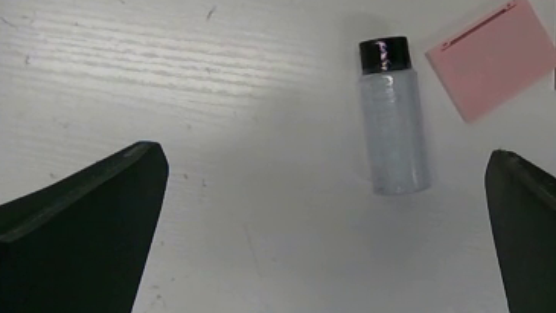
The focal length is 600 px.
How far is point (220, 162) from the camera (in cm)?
35.7
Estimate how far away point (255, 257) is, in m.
0.359
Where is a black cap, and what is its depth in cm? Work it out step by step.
Pixel: (386, 55)
Endpoints: (362, 58), (408, 51)
Apparent size = √((408 - 362)² + (58 - 51)²) = 47 px
True size ≈ 2.7 cm
Depth = focal length × true size / apparent size = 600 × 2.7 / 47 = 34.5 cm
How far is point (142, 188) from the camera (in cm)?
13.5
